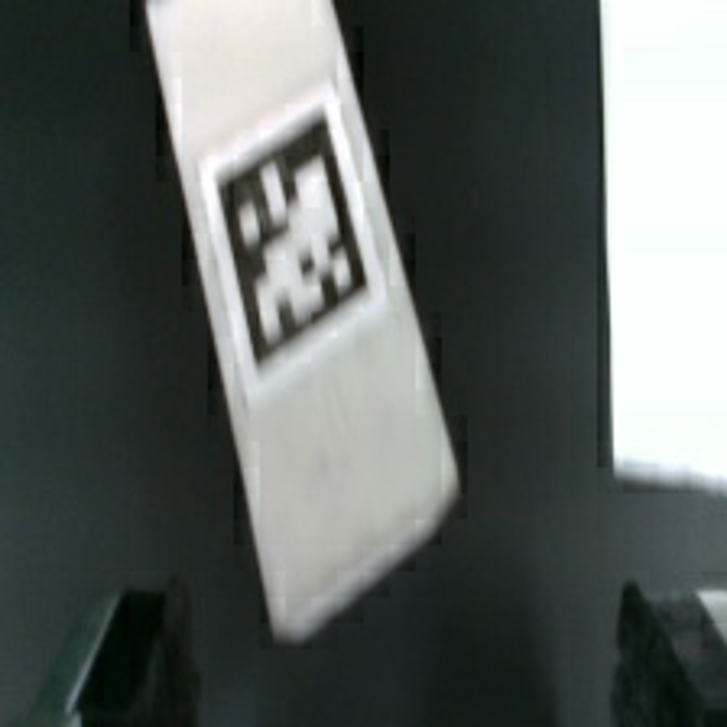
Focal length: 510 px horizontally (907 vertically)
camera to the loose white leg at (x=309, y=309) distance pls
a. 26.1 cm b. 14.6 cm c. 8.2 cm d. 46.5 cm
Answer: c.
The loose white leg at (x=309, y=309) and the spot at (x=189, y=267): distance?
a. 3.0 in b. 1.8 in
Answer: b.
